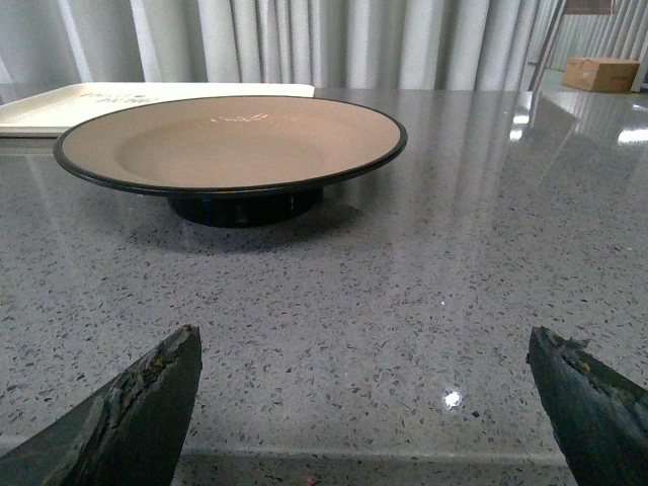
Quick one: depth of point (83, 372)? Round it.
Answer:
Close to 6 in.
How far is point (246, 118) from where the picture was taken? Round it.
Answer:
That's 14 in.
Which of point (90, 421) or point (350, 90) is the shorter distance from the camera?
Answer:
Point (90, 421), I think.
